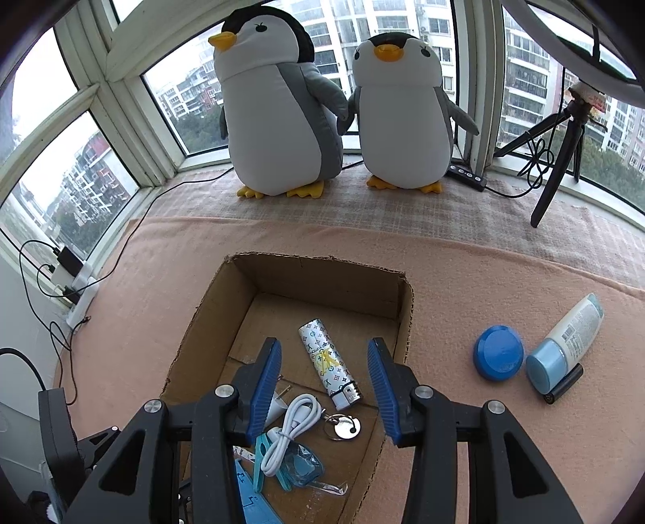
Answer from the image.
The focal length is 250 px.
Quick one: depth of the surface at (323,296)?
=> I'd say 22.5 cm.
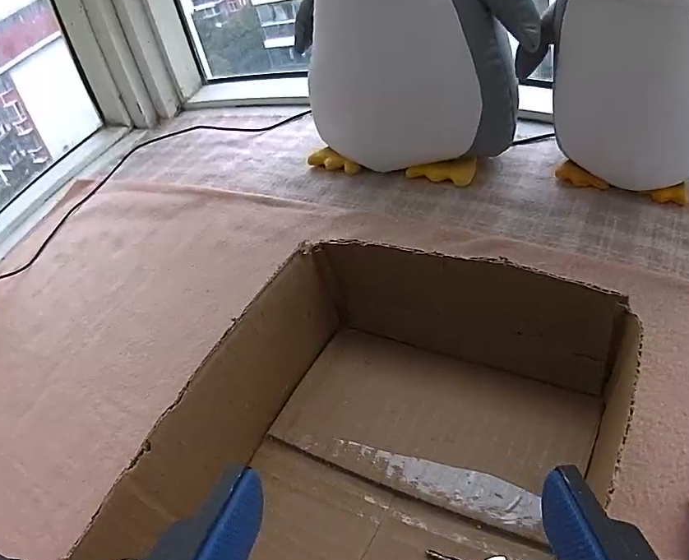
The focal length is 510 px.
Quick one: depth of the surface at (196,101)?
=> I'd say 65.1 cm.
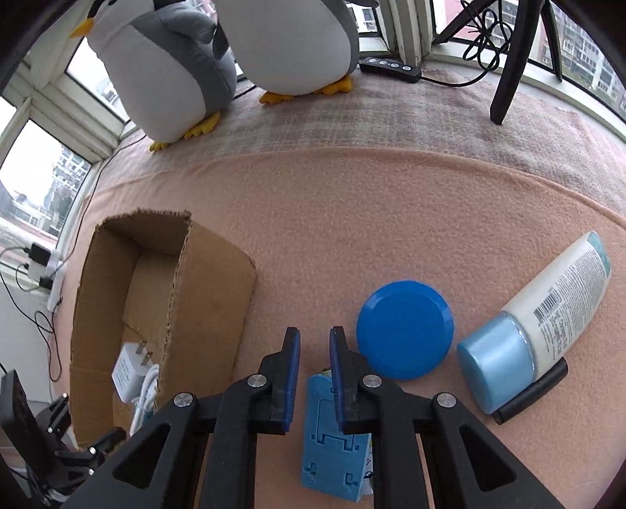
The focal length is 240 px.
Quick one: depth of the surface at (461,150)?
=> I'd say 13.7 cm.
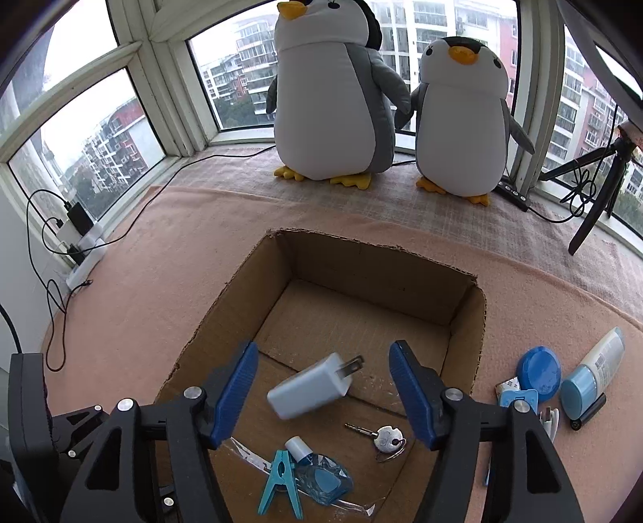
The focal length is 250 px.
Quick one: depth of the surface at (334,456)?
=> I'd say 14.4 cm.
